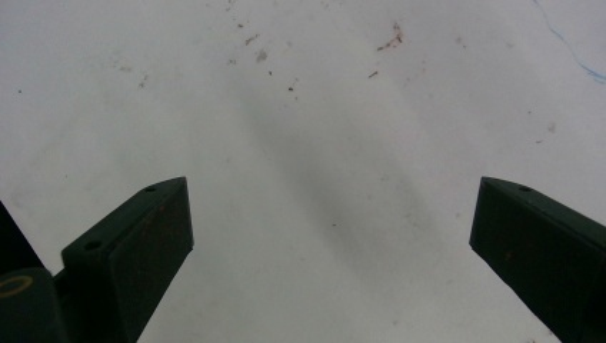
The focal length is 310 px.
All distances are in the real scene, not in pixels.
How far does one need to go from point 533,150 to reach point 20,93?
279 millimetres

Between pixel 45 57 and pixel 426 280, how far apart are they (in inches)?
9.61

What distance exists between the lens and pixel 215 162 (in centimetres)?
16.8

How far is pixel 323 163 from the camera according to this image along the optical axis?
0.160 meters

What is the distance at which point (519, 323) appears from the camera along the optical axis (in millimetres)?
154

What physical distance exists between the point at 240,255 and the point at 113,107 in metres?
0.109

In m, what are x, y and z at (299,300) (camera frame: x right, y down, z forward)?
(-0.001, 0.071, 0.170)

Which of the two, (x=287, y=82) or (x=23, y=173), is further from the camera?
(x=23, y=173)

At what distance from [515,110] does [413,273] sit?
0.093 metres

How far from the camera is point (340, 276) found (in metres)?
0.165

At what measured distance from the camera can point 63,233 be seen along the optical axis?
0.613ft

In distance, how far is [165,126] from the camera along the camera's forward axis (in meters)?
0.170

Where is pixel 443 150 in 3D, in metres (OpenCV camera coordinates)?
(0.069, -0.010, 0.151)

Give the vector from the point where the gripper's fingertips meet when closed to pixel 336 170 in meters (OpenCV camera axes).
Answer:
(0.009, -0.009, 0.047)

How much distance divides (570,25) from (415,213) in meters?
0.109

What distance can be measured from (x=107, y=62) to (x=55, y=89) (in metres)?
0.038

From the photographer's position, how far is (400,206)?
157mm

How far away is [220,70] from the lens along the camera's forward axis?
0.533ft

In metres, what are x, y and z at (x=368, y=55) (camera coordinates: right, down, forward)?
(0.032, -0.057, 0.151)

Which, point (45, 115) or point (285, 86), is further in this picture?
point (45, 115)

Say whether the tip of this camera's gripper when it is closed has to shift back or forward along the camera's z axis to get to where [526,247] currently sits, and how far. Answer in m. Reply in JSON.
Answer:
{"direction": "back", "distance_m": 0.036}

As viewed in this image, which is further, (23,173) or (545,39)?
(23,173)

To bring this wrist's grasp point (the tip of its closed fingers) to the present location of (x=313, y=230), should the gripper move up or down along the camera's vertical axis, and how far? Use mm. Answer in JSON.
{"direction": "down", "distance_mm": 23}

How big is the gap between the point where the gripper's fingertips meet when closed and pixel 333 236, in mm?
57

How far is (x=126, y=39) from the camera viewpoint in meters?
0.168
